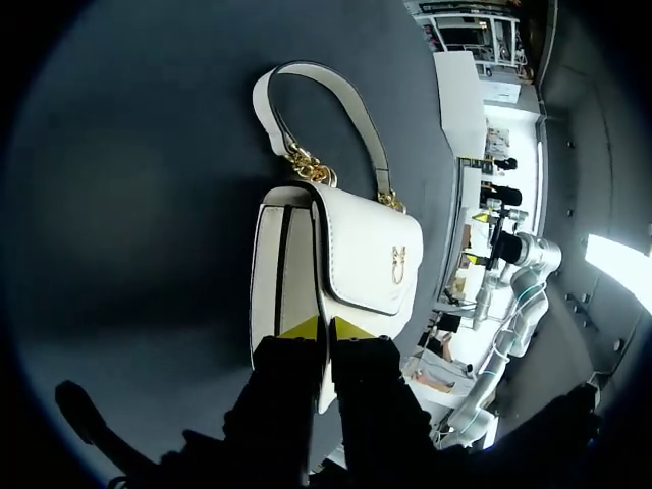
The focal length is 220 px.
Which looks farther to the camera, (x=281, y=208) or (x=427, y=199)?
(x=427, y=199)

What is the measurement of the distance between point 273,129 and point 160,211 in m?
0.081

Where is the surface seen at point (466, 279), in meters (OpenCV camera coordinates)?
(2.876, 0.752, 3.703)

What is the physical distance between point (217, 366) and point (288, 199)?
13.0cm

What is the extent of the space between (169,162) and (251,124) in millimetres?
56

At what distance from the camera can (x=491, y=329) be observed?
3.481 metres

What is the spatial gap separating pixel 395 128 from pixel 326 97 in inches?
6.21

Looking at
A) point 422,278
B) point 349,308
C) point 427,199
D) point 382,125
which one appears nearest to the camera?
point 349,308

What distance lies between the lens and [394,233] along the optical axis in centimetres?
16.9

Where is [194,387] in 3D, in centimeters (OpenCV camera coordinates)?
(-9.6, 10.6, 10.9)

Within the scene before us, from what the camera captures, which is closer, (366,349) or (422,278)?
(366,349)

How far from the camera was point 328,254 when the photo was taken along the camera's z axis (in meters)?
0.110

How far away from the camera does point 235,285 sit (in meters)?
0.130

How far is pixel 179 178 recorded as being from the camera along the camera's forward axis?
0.090 metres

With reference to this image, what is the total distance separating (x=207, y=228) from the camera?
109 millimetres

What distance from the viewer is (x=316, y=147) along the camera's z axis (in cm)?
16.2

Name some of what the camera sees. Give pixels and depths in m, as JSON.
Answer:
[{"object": "strap", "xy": [329, 78], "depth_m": 0.143}, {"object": "bag", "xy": [357, 246], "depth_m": 0.129}, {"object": "gold clasp", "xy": [397, 265], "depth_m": 0.173}]

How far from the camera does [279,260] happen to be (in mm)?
129
